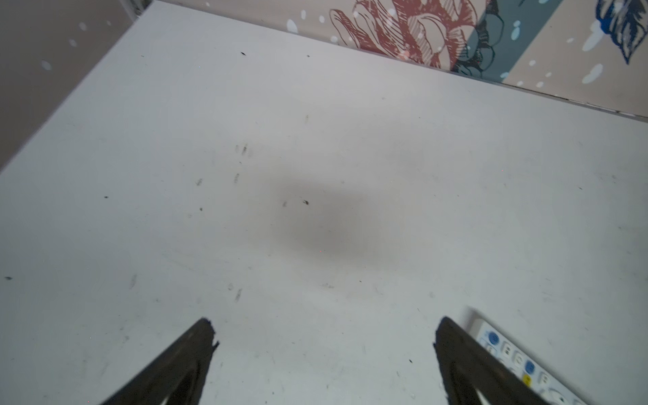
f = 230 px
Please tell me the depth of pixel <371, 92> as seen from the camera. Roughly is fine.
about 329mm
Which is the more faraway one, pixel <471, 130> or pixel <497, 385>?
pixel <471, 130>
How far into the scene is pixel <575, 284>, counting from the camera? Roughly is fine.
about 251mm
Tell me if pixel <251, 259> is nearer to the camera than 100mm. Answer yes or no.
no
camera to pixel <180, 44> distance pls
Roughly is fine.
about 332mm
I'd like the distance from the camera to pixel <172, 223>. Roughly is fine.
about 237mm
What is the direct line distance between pixel <471, 130> and pixel <371, 92>? Roughly is fine.
about 147mm
